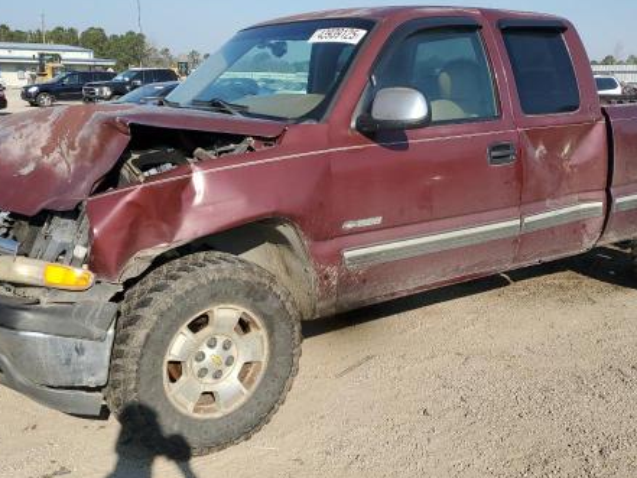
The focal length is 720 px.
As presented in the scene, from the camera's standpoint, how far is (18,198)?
119 inches

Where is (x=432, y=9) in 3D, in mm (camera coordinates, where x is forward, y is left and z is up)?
(4054, -656, 1320)

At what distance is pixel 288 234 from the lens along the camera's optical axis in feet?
11.4

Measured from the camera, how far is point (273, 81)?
4.05 metres

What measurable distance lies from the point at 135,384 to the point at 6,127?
150 cm

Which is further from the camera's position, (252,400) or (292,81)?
(292,81)

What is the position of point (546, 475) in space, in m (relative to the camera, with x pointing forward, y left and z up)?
(3.02, -0.97, -1.00)

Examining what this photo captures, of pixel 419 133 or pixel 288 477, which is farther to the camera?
pixel 419 133

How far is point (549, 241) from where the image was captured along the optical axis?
4.45 m

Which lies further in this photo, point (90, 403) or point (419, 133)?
point (419, 133)

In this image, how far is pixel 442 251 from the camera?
395 cm

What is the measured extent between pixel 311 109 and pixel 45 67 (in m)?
63.6

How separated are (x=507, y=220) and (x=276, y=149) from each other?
1.58 meters

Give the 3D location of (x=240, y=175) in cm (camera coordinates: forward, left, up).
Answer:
(320, 35, 28)

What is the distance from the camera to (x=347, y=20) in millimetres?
3976

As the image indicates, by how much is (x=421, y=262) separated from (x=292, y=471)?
4.40 feet

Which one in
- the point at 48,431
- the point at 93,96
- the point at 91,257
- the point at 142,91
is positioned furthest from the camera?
the point at 93,96

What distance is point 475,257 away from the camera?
413cm

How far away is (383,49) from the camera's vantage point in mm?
3743

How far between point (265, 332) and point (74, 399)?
33.5 inches

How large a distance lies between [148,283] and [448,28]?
2.24m

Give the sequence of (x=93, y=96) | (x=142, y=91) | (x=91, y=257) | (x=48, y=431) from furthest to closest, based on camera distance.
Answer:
(x=93, y=96) > (x=142, y=91) > (x=48, y=431) > (x=91, y=257)

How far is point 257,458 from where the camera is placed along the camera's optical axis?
323 cm
